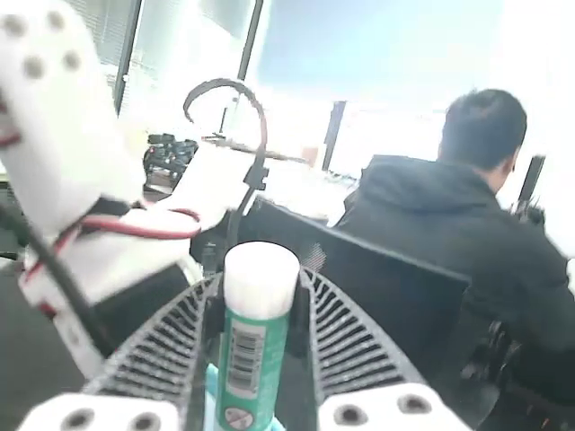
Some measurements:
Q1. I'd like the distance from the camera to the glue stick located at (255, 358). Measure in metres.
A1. 0.13m

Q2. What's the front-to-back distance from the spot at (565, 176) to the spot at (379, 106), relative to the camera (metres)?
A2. 0.83m

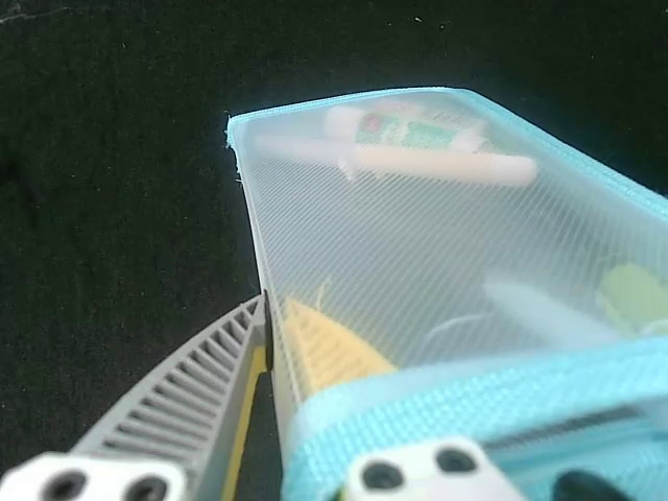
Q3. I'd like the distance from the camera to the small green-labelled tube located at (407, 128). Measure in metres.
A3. 0.23m

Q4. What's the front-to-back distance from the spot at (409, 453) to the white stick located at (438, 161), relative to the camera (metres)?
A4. 0.15m

